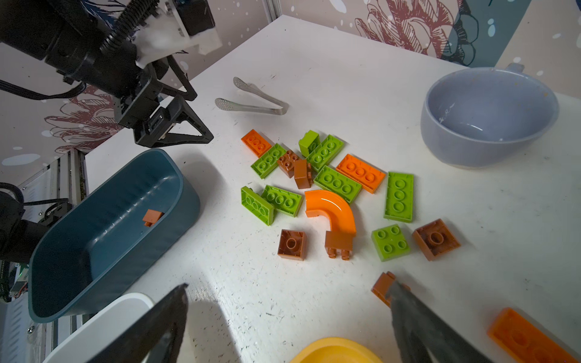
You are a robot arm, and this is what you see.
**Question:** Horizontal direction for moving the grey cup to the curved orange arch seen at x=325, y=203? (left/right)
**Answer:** Left.

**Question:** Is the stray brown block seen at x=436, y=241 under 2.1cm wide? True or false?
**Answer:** False.

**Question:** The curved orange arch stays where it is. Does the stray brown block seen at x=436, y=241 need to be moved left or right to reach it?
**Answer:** Left.

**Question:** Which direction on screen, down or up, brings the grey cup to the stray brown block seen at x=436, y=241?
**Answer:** Down.

